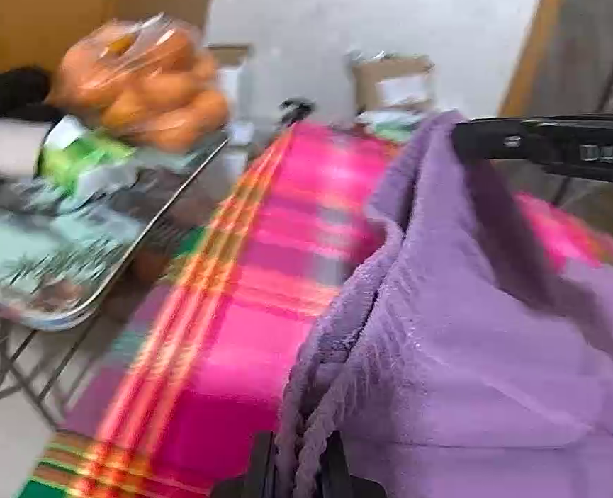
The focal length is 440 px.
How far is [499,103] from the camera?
123.7 centimetres

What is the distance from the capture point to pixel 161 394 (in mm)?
183

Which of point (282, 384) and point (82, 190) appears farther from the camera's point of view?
point (82, 190)

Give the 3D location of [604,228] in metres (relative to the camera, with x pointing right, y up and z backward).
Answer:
(1.297, 0.151, -1.602)

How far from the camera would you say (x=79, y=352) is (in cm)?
96.5

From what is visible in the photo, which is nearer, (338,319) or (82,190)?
(338,319)

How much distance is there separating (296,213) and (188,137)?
420 mm

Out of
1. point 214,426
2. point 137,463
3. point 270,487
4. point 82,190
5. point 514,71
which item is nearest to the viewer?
point 270,487

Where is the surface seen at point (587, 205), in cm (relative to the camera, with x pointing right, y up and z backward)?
(117.9, 23.6, -157.9)

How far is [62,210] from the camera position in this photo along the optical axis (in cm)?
51.3

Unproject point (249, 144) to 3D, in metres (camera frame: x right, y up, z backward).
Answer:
(-0.164, 0.310, -1.259)

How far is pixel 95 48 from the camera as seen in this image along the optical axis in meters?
0.604

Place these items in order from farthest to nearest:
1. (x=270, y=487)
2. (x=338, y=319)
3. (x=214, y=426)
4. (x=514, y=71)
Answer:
(x=514, y=71) → (x=214, y=426) → (x=338, y=319) → (x=270, y=487)

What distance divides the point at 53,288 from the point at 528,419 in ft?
1.407

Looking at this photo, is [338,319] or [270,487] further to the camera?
[338,319]

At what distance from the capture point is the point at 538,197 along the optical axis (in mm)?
1621

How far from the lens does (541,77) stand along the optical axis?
137.5cm

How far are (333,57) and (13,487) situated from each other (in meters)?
1.421

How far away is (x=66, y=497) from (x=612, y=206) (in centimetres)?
201.6

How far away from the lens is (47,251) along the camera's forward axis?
17.39 inches

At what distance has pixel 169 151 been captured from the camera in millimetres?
692

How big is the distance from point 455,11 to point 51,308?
128.3cm

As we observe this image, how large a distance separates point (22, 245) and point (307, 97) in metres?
1.084
